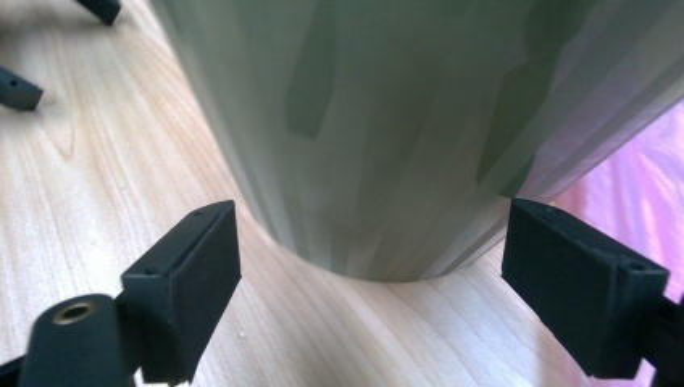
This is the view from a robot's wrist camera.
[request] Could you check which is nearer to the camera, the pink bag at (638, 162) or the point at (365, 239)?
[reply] point at (365, 239)
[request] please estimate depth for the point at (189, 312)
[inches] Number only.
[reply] 2.7
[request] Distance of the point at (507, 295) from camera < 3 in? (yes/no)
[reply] No.
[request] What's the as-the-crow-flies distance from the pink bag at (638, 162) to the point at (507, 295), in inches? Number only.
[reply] 5.4
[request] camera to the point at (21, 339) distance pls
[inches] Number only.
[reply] 5.2
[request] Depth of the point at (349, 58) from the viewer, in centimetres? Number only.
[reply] 7.1
